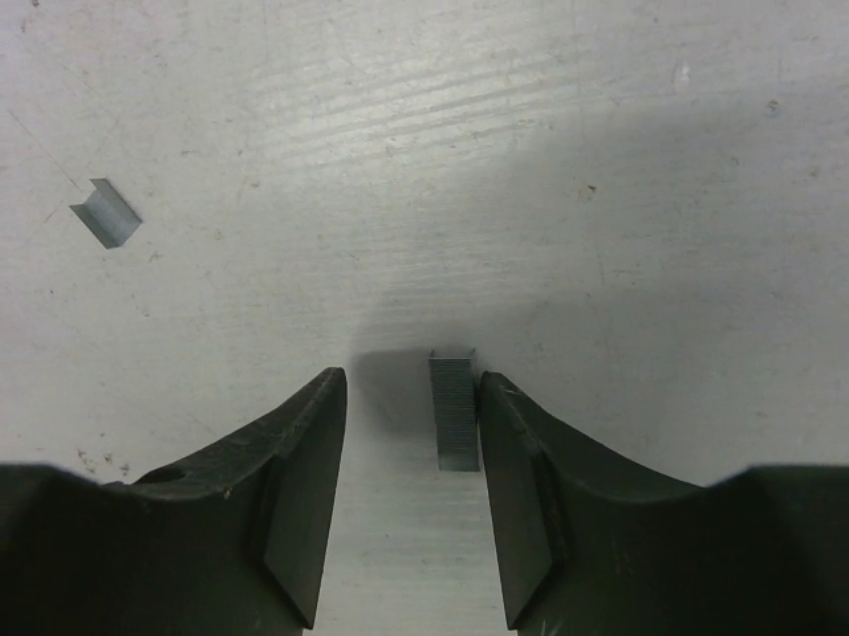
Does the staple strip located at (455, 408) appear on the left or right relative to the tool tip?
Right.
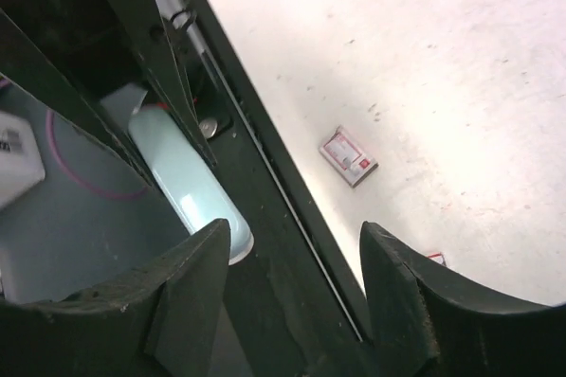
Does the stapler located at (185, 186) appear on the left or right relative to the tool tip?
Left.
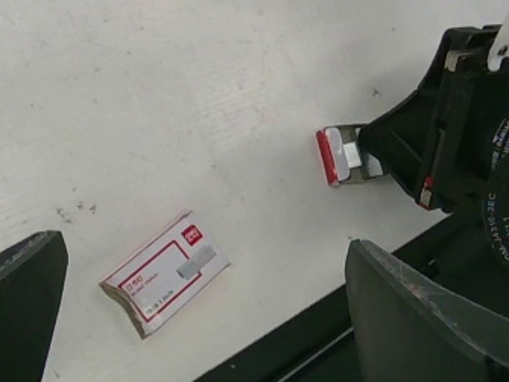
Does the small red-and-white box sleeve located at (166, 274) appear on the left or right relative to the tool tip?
Left.
